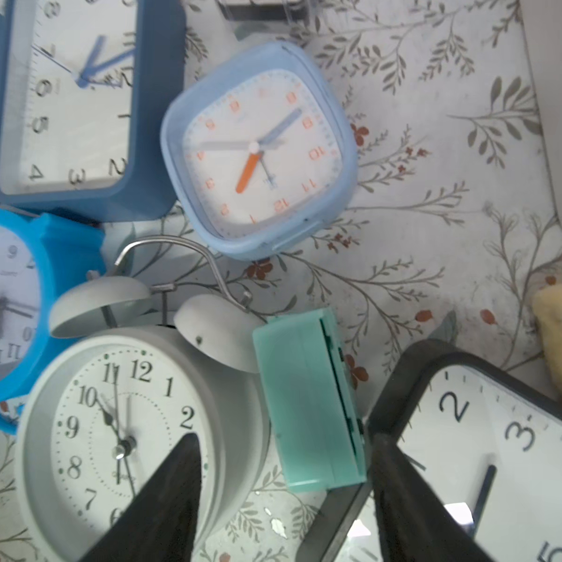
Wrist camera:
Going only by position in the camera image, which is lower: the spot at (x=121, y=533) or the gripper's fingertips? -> The spot at (x=121, y=533).
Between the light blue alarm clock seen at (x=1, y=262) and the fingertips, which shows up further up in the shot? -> The light blue alarm clock seen at (x=1, y=262).
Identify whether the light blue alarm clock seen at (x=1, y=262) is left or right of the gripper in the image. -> left
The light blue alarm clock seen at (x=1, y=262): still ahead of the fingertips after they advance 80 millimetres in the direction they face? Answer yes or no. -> Yes.
